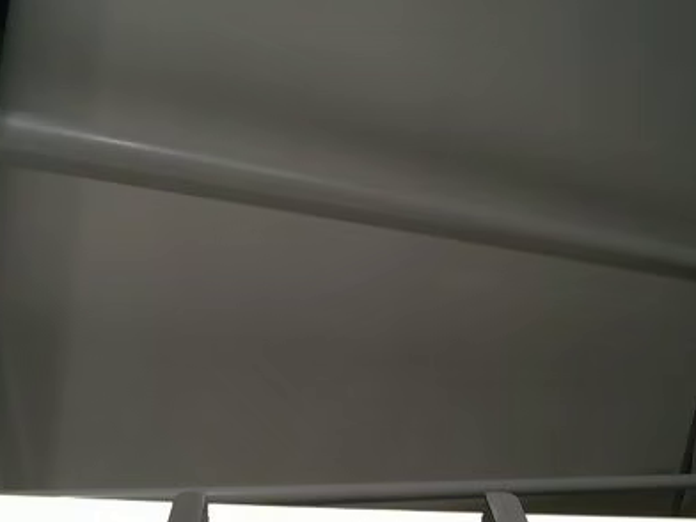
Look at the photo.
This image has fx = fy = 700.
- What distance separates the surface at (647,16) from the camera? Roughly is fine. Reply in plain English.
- The surface at (647,16) is at a depth of 120 centimetres.
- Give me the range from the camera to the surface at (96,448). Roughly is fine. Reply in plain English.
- The photo places the surface at (96,448) at a depth of 87 centimetres.
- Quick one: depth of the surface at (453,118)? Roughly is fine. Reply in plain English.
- The surface at (453,118) appears at a camera distance of 104 centimetres.
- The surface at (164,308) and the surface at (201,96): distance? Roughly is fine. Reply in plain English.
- The straight-line distance between the surface at (164,308) and the surface at (201,96) is 27 centimetres.
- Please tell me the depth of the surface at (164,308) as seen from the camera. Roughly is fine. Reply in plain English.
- The surface at (164,308) sits 88 centimetres from the camera.
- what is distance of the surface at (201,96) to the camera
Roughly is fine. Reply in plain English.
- The camera is separated from the surface at (201,96) by 87 centimetres.
